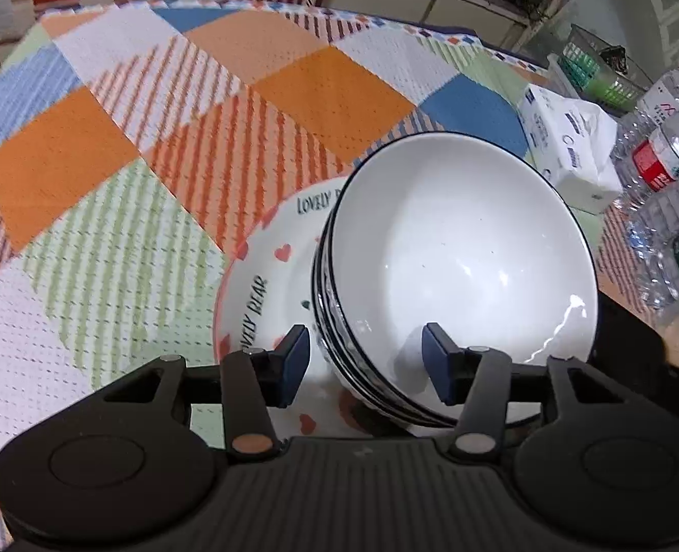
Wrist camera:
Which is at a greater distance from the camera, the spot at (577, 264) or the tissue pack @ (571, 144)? The tissue pack @ (571, 144)
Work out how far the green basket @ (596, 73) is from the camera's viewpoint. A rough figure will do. Approx. 34 centimeters
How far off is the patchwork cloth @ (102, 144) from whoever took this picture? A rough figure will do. Approx. 25 centimeters
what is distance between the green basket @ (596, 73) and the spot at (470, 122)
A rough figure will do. Approx. 20 centimeters
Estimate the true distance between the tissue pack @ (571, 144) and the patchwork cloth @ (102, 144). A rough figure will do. Approx. 43 centimeters
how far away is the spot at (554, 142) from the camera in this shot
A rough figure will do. Approx. 32 centimeters
